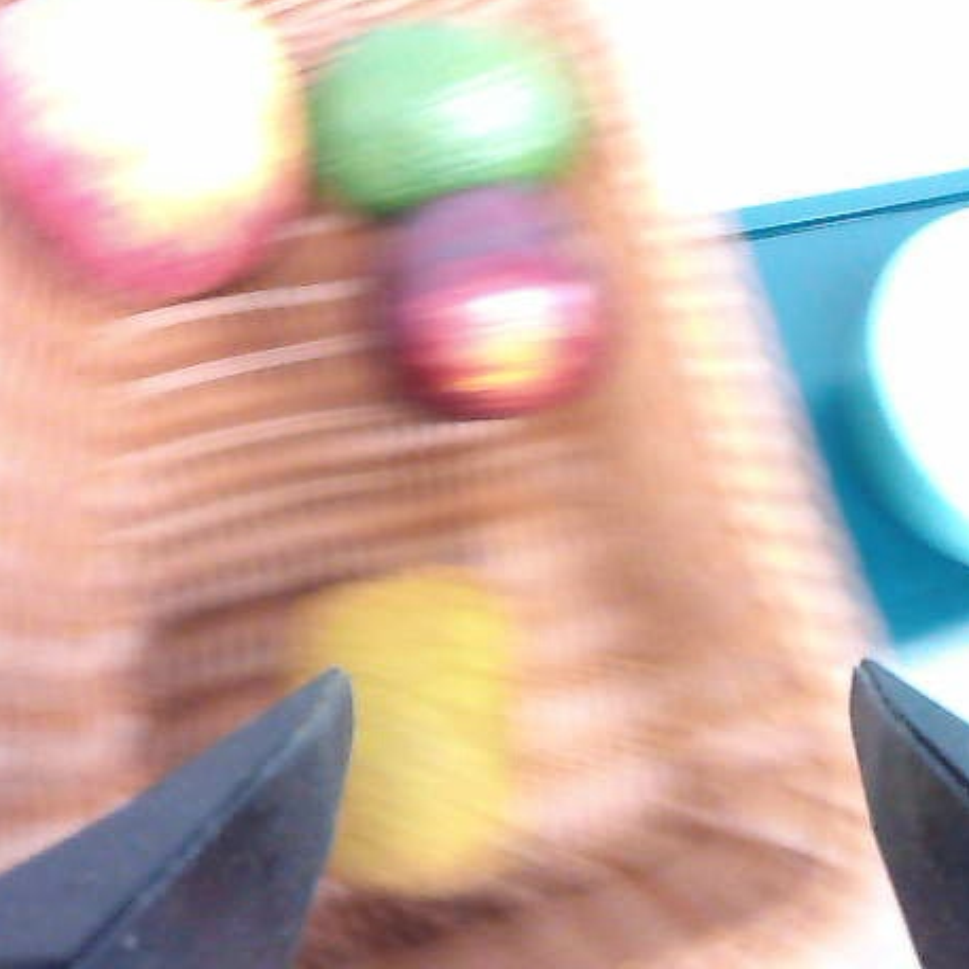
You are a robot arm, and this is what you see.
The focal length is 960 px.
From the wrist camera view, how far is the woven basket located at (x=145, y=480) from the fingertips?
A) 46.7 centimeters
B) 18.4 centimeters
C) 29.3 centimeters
B
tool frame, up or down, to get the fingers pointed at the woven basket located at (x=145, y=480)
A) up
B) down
B
